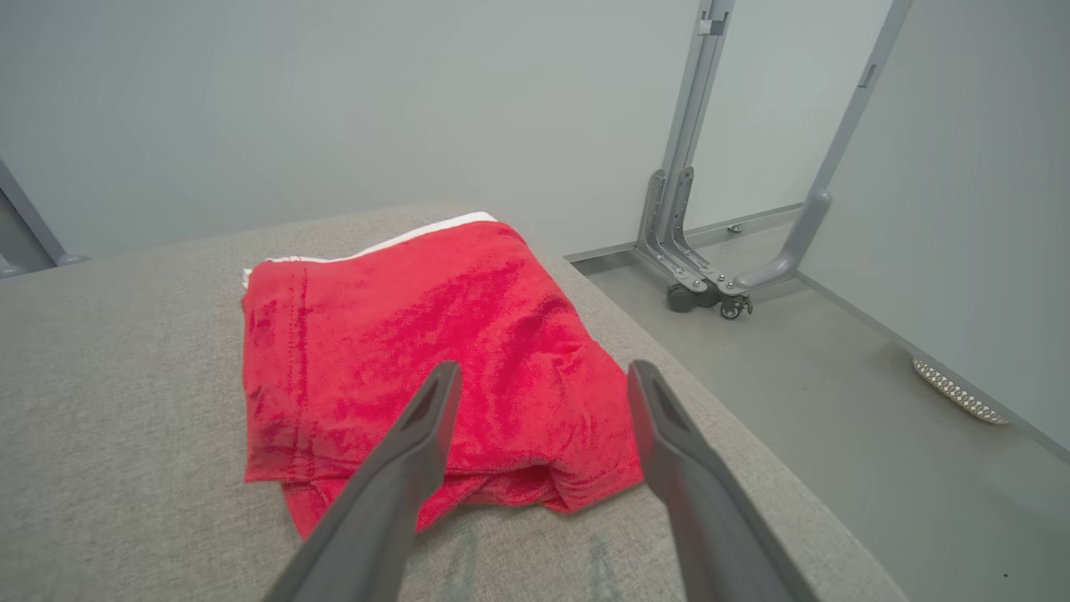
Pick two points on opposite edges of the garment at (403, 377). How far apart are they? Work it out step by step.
Physical span ≈ 14.7 cm
Opposite edges: (245, 396), (606, 353)
Span in pixels = √((606 - 245)² + (396 - 353)²) = 364 px
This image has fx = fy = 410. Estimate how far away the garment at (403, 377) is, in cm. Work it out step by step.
Depth = focal length × physical span / span in pixels = 410 × 14.7 / 364 = 16.6 cm
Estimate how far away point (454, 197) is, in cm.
69.7
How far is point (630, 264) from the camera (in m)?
1.039
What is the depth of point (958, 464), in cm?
60.8
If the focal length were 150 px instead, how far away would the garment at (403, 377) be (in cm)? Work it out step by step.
Depth = focal length × physical span / span in pixels = 150 × 14.7 / 364 = 6.1 cm
